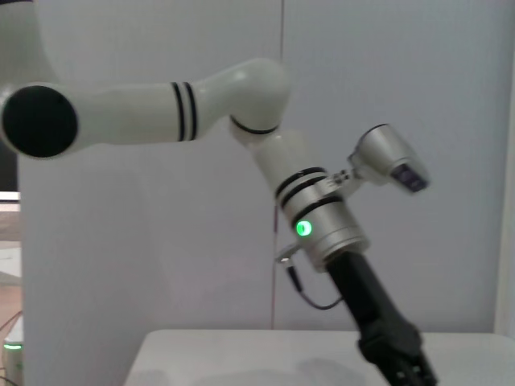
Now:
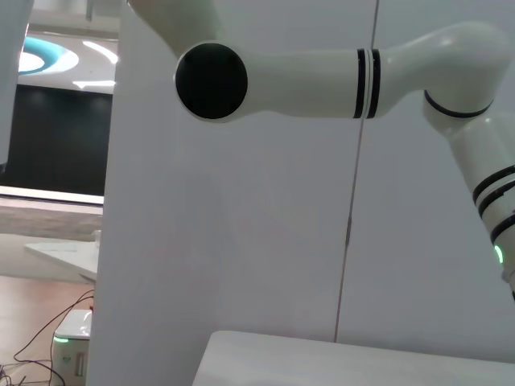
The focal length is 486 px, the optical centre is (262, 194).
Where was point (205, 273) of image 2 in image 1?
[135, 275]
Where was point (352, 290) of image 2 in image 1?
[284, 277]
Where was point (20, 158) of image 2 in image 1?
out of view
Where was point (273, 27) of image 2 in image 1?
[181, 19]
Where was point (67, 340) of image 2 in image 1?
[19, 346]
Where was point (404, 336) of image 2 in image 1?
[337, 316]
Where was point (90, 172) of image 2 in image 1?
hidden
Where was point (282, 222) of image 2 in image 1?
[209, 216]
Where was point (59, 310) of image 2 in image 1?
[11, 315]
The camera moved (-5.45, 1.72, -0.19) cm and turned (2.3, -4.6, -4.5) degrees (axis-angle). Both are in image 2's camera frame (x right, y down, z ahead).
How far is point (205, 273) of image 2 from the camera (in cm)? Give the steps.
Match in image 1: (135, 275)
Lens distortion: small
With the camera's turn undone = (135, 275) rotated by (-2.3, 4.6, 4.5) degrees = (169, 285)
Shift in x = 169 - 205 = -36 px
Pixels from centre = 169 - 262 = -93 px
Depth = (focal length * move right - pixels from centre * move ahead) / shift = (486 * (-5.45) - (-93) * (-0.19)) / (-36) = (-2648.7 - 17.67) / (-36) = -2666.37 / (-36) = 74.1 cm
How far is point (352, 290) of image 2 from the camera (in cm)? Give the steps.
Match in image 1: (284, 277)
Lens distortion: small
With the camera's turn undone = (284, 277) rotated by (-2.3, 4.6, 4.5) degrees = (316, 301)
Shift in x = 316 - 352 = -36 px
Pixels from centre = 316 - 262 = 54 px
Depth = (focal length * move right - pixels from centre * move ahead) / shift = (486 * (-5.45) - 54 * (-0.19)) / (-36) = (-2648.7 - (-10.26)) / (-36) = -2638.44 / (-36) = 73.3 cm
